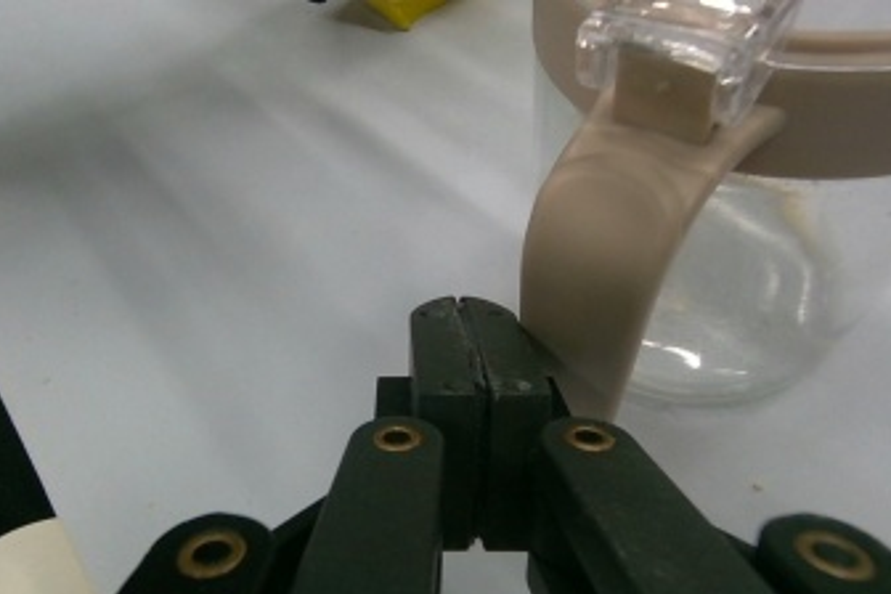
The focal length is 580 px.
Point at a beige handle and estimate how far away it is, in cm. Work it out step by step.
Position in the image: (629, 184)
Opposite edges: (545, 186), (669, 257)
Apparent span = sqrt((669 - 545)**2 + (257 - 186)**2) = 143 px
Physical span ~ 1.9 cm
Depth = focal length * physical span / apparent span = 580 * 1.9 / 143 = 7.7 cm
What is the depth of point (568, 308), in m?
0.083
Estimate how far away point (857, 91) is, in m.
0.084
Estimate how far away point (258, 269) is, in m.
0.190
